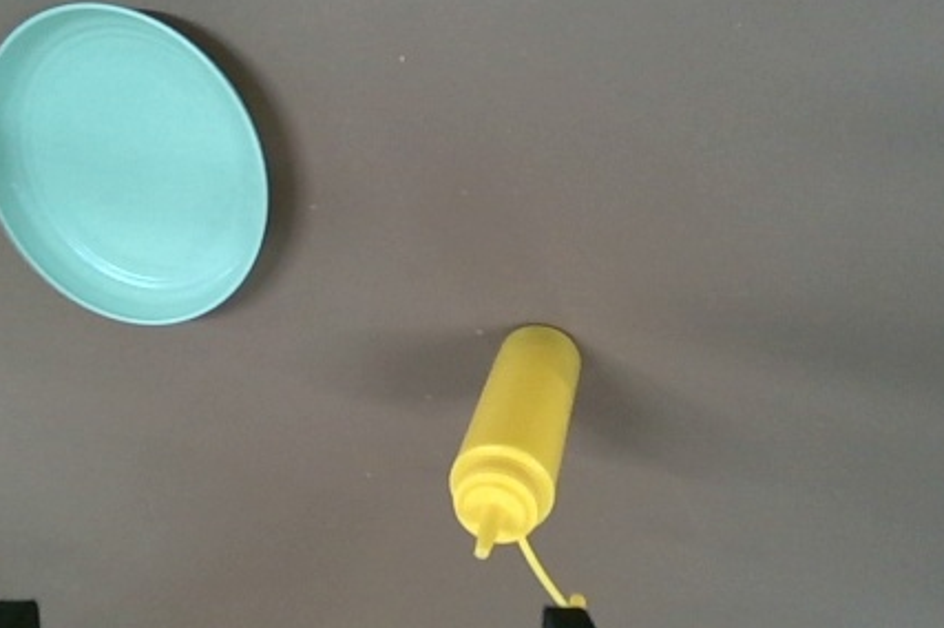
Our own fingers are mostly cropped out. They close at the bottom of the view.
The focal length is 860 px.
Operator: In the left-right direction, how far is the yellow bottle at (505, 474) from the fingers?
Robot: Right 7.8 cm.
Operator: lateral/vertical alignment correction for the mint green plate at (116, 142)
Robot: Left 13.3 cm / up 12.2 cm.
Operator: Going 30 cm along the direction the fingers point: short of the mint green plate at (116, 142) still? Reply YES or NO.
Robot: YES.
